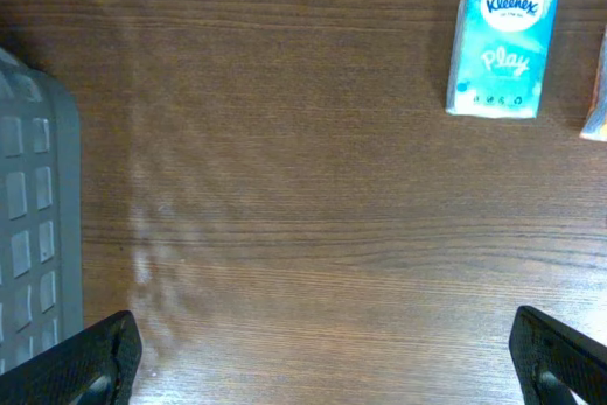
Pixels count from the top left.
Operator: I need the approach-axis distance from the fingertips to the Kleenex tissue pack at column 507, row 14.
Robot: 181 mm from the fingertips.
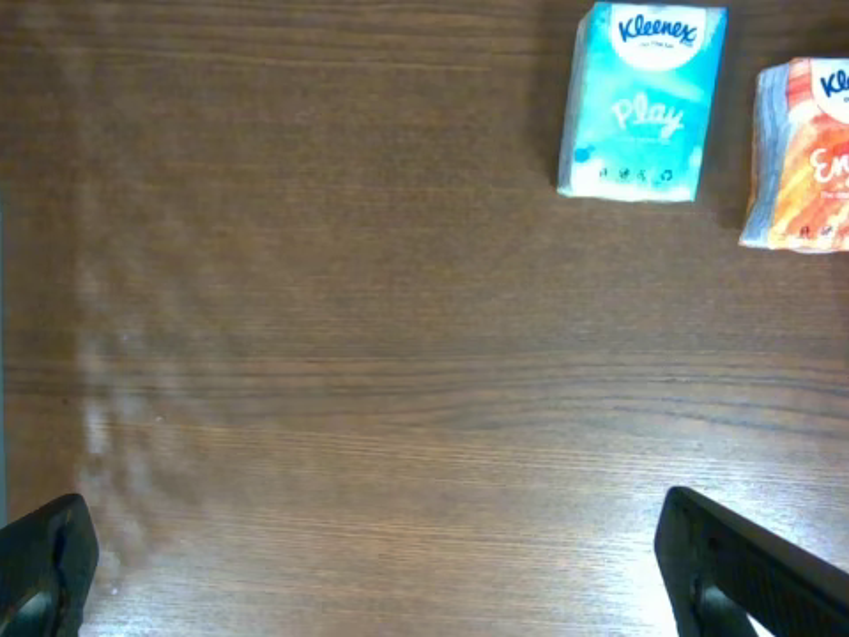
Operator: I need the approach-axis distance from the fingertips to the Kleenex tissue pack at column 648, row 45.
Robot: 180 mm from the fingertips.
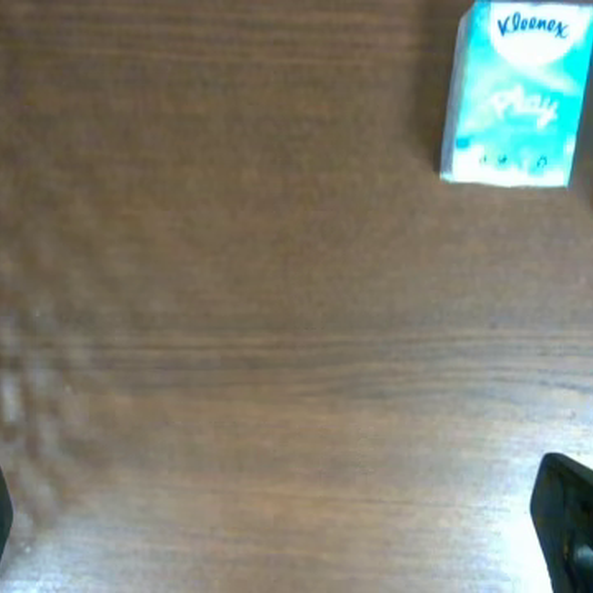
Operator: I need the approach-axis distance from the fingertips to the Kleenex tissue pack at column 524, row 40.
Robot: 181 mm from the fingertips.
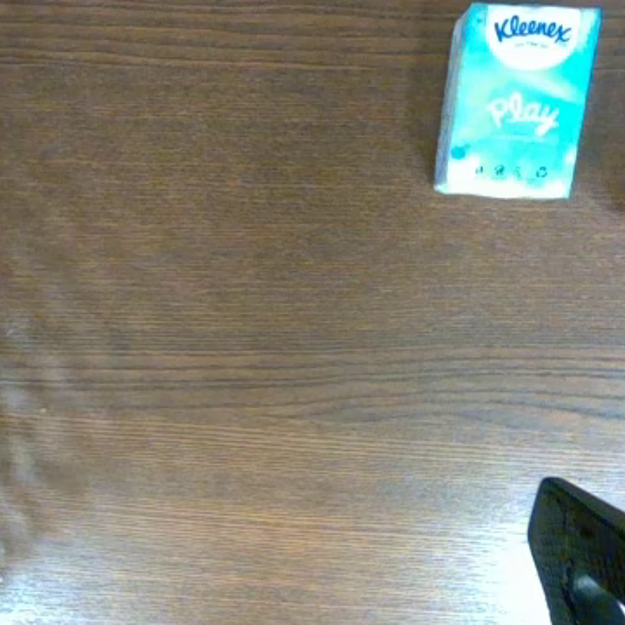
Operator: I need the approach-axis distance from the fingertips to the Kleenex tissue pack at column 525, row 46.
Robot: 181 mm from the fingertips.
